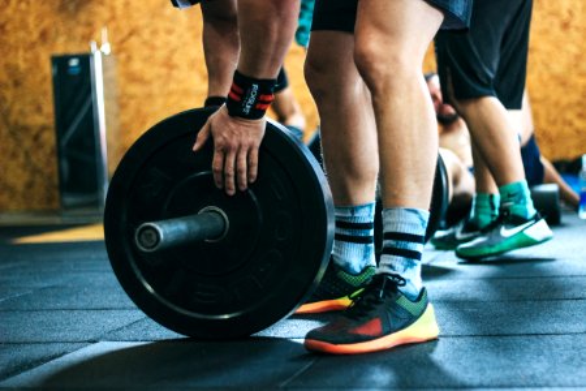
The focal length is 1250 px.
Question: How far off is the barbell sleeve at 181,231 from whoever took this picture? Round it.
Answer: The camera is 2.26 m from the barbell sleeve at 181,231.

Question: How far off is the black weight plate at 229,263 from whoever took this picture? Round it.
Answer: The camera is 2.40 m from the black weight plate at 229,263.

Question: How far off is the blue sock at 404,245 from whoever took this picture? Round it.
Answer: The camera is 2.38 m from the blue sock at 404,245.

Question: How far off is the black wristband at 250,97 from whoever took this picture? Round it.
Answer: The camera is 2.36 m from the black wristband at 250,97.

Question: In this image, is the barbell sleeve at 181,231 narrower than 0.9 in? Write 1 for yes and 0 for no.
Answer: 0

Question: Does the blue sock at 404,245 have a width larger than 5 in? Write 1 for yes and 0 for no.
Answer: 0

